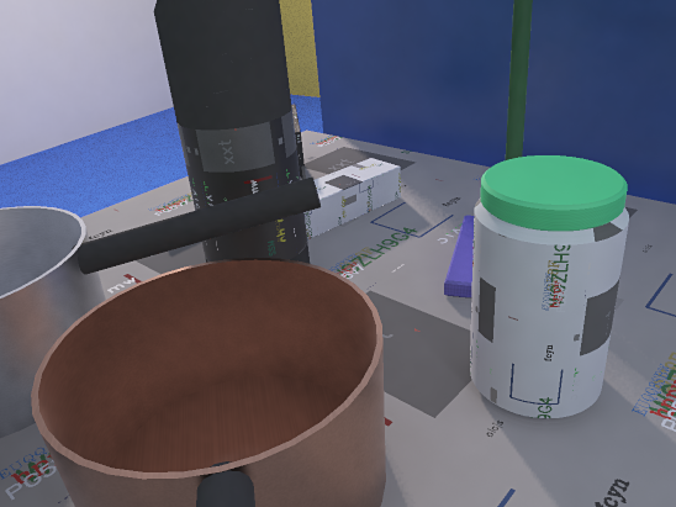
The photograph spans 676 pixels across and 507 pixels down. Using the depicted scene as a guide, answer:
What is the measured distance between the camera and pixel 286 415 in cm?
37.8

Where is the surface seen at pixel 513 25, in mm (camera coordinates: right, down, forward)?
(128, -166, 429)

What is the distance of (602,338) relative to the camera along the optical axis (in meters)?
0.338

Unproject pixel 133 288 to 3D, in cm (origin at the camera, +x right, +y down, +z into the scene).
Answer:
(-12.1, 2.0, 35.2)

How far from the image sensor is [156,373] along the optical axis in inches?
14.95

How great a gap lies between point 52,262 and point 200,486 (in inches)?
13.40

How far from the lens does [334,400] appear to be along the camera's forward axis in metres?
0.386

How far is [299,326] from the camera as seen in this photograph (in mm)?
385

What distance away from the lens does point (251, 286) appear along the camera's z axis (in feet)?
1.246

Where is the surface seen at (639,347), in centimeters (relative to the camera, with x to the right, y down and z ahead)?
(21.0, 6.5, 41.4)

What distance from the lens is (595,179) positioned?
0.319 m

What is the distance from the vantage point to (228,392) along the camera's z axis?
401mm

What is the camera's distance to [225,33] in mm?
387

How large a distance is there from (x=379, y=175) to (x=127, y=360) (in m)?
0.356
